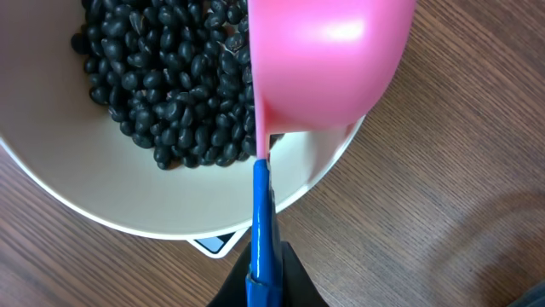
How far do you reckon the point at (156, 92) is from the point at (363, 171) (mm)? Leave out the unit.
148
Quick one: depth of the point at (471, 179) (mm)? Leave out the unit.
189
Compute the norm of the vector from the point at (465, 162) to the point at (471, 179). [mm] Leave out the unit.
13
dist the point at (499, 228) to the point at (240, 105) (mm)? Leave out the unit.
201
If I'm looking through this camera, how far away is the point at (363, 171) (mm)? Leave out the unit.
200
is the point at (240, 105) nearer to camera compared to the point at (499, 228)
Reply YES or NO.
YES
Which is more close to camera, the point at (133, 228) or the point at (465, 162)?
point at (133, 228)
